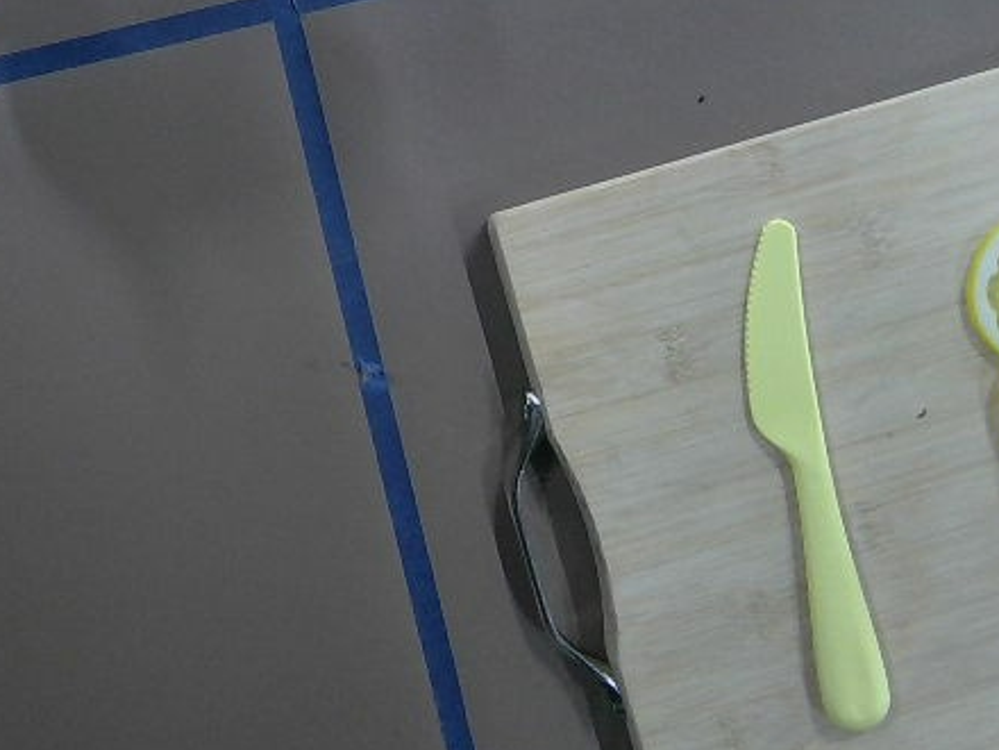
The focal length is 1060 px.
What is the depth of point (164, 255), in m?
0.37
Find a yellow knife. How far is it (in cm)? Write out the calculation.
Location: (775, 330)
Endpoints: (758, 248), (857, 731)
Size in the image = √((857 - 758)² + (731 - 248)²) = 493 px
Actual size ≈ 16.9 cm
Depth = focal length × actual size / size in the image = 1060 × 16.9 / 493 = 36.3 cm
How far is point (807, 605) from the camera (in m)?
0.36
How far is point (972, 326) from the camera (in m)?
0.36
